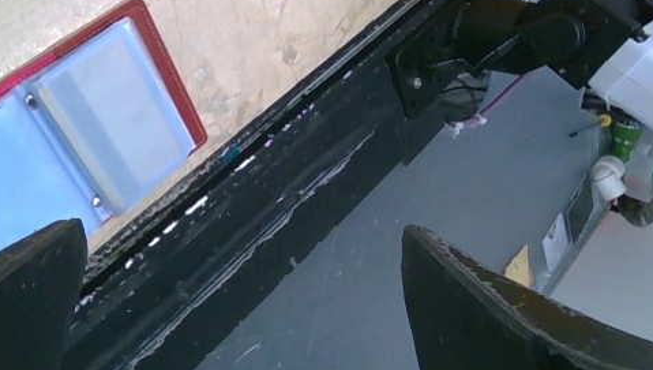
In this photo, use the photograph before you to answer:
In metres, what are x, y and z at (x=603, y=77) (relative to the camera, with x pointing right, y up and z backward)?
(0.198, 0.079, -0.436)

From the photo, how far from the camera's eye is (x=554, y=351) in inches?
3.07

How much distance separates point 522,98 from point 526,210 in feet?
0.562

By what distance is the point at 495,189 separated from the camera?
2.301ft

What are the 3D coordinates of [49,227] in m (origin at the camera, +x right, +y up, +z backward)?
(-0.063, -0.010, -0.128)

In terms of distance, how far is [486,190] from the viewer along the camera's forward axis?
68.6 centimetres

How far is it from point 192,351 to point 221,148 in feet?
0.486

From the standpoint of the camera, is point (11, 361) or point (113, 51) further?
point (113, 51)

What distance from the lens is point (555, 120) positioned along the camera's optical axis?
76.9 centimetres

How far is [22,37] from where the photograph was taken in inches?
10.72

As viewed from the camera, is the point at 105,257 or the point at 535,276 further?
the point at 535,276

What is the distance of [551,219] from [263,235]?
55.6 cm

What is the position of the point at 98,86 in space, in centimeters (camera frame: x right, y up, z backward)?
(-12.2, 5.2, -30.0)

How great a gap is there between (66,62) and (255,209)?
185 mm

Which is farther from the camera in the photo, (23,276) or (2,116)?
(2,116)

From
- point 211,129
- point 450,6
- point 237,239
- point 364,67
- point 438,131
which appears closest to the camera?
point 211,129

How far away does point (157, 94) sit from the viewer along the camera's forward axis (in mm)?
332

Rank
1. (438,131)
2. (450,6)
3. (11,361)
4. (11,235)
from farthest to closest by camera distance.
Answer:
(438,131) → (450,6) → (11,235) → (11,361)

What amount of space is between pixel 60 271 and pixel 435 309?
0.080 meters

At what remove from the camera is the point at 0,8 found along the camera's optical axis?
26.0cm

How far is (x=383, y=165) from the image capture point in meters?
0.523

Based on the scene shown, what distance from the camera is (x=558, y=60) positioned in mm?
448

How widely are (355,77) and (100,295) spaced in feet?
0.812
